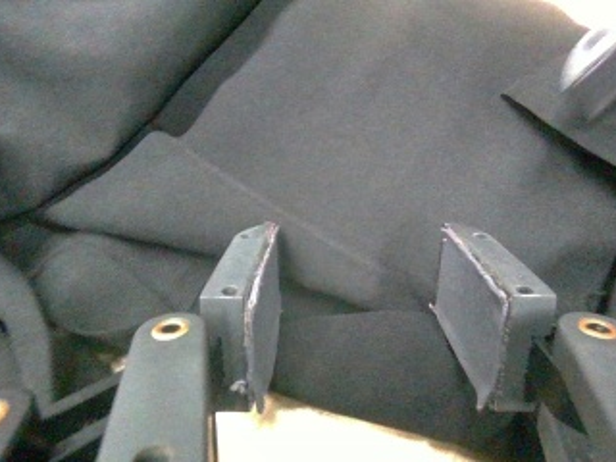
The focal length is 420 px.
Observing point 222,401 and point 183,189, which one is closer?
point 222,401

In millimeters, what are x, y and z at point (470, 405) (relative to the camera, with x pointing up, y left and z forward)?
(-37, -35, 87)

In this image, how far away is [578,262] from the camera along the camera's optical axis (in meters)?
0.10

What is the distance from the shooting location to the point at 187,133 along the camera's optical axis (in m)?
0.14

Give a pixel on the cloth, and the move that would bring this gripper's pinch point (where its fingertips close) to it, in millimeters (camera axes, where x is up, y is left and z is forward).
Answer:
[374,126], offset (41, -9, 21)

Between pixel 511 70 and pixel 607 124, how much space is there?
0.115 ft

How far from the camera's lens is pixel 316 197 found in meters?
0.11

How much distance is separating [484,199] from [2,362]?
120 mm

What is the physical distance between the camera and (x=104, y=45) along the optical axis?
11.7 centimetres

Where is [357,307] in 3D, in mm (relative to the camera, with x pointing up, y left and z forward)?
(-18, -12, 98)

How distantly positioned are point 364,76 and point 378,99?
0.01 m

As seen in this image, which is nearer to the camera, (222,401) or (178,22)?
(222,401)

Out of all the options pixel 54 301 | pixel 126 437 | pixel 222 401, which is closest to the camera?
pixel 126 437

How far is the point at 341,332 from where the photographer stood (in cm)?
9.5

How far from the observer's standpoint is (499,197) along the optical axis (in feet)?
0.36

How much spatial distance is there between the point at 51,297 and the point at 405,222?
96mm

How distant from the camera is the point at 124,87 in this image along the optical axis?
122mm

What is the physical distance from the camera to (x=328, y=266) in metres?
0.10
